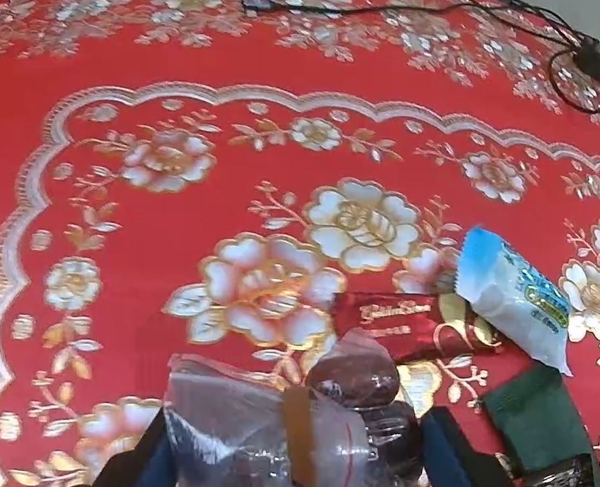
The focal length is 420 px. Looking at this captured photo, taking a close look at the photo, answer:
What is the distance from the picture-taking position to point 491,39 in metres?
0.36

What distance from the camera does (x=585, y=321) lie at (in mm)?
201

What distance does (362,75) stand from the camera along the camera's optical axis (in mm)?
275

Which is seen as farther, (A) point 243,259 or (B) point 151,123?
(B) point 151,123

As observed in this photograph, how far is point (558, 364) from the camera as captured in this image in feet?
0.55

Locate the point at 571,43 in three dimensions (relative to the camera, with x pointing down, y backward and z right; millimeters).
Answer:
(-283, -423, 354)

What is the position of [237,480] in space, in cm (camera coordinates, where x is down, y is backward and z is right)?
(5.5, -8.5, -1.5)

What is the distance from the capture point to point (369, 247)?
200mm

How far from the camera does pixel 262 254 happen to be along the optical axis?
188 mm

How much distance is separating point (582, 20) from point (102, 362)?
2.400ft

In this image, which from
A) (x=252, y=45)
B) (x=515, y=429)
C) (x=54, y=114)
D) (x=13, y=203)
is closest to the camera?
(x=515, y=429)

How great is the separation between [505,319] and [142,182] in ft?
0.61

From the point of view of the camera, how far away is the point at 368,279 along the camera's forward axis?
19.1cm

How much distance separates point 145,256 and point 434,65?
0.26 meters

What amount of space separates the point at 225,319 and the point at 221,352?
0.01 m

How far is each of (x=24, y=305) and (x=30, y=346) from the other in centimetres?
2.1

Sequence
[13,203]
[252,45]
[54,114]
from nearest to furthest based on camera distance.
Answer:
[13,203]
[54,114]
[252,45]

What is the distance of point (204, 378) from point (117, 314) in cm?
8.3

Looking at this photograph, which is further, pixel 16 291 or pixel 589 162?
pixel 589 162

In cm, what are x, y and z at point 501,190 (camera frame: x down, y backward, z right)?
(-3.7, -24.1, 12.7)

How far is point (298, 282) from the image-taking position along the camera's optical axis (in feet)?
0.60

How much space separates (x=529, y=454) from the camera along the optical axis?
0.15 metres

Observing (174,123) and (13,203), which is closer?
(13,203)
